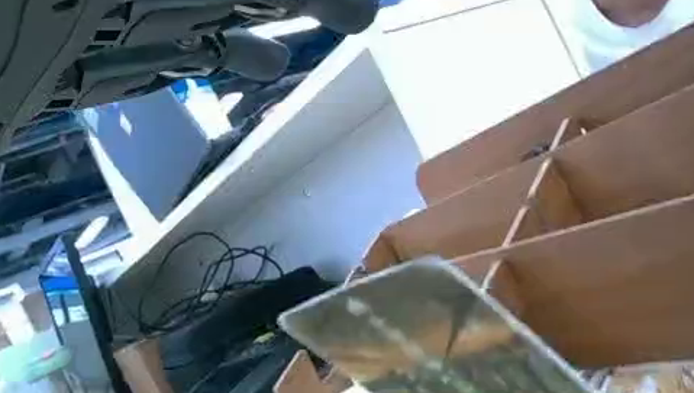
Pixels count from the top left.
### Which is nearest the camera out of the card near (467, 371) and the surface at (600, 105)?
the card near (467, 371)

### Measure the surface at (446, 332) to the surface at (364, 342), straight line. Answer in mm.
about 20 mm

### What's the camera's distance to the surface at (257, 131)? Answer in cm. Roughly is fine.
about 50 cm

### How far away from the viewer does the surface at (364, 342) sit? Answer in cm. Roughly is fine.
about 11 cm

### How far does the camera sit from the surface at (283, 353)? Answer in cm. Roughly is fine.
about 54 cm

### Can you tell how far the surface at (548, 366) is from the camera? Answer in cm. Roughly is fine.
about 9 cm

